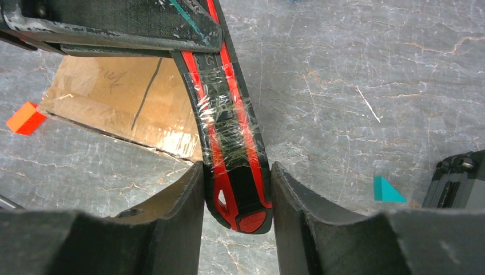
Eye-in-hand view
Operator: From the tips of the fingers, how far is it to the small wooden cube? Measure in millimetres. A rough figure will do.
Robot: Distance is 438 mm.
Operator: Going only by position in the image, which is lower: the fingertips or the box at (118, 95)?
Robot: The fingertips are lower in the image.
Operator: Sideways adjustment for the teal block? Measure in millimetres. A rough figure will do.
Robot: About 206 mm to the right, I think.
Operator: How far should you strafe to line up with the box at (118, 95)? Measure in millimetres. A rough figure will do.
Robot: My estimate is 127 mm to the left.
